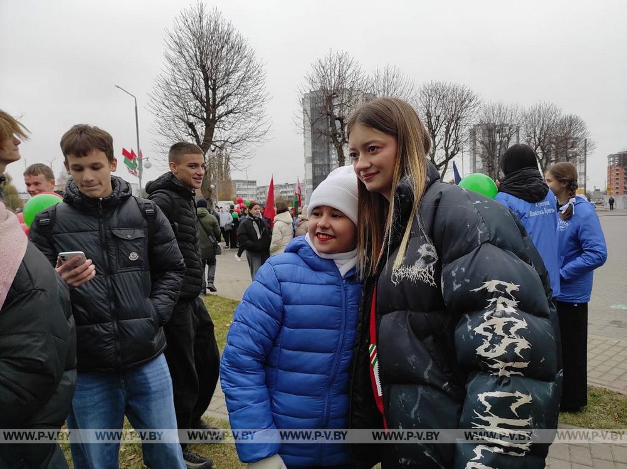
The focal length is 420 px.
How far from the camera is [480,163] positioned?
1769 inches

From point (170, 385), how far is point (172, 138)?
2109 centimetres

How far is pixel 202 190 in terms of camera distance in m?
21.9

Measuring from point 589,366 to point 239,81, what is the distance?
20133 mm

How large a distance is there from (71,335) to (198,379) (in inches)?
79.9

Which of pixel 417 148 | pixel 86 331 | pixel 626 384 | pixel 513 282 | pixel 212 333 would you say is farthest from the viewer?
pixel 626 384

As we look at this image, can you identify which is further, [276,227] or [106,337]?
[276,227]

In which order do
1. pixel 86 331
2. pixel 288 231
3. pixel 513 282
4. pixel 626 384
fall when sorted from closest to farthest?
pixel 513 282
pixel 86 331
pixel 626 384
pixel 288 231

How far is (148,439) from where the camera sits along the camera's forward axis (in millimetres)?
2393

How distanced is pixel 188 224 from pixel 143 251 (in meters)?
0.94

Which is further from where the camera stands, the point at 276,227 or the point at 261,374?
the point at 276,227

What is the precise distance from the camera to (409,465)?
4.34 ft

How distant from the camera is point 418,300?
1256mm

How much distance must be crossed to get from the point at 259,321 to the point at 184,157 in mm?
2110

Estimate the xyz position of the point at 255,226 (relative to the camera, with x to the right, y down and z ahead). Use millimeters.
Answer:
(-1237, -180, 9047)

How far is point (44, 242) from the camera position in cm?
225

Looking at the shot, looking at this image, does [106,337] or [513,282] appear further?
[106,337]

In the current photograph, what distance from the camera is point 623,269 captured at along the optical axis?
1124 cm

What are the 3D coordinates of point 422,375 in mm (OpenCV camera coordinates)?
(318, 411, 1240)

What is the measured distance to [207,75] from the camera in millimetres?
20766

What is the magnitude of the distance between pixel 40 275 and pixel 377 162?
1.19 meters

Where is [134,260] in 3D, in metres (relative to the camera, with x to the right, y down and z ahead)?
(-0.99, 0.14, 2.35)

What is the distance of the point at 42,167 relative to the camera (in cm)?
445
